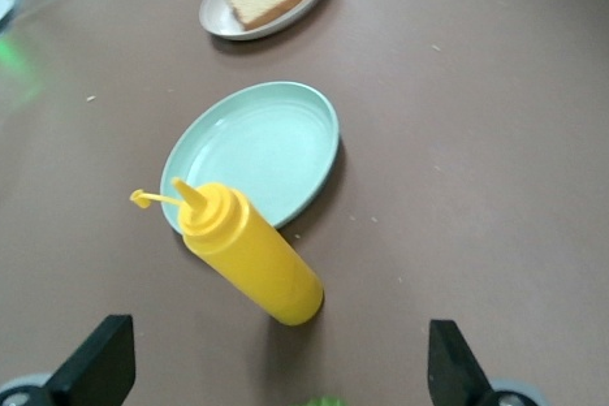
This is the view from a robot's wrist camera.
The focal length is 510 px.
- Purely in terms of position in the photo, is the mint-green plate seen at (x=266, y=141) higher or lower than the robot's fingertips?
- Higher.
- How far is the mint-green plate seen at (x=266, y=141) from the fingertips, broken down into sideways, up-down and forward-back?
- 4.3 cm left, 2.2 cm up, 38.2 cm forward.
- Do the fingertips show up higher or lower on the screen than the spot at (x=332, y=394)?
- Higher.
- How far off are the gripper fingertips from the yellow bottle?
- 14.6 cm.
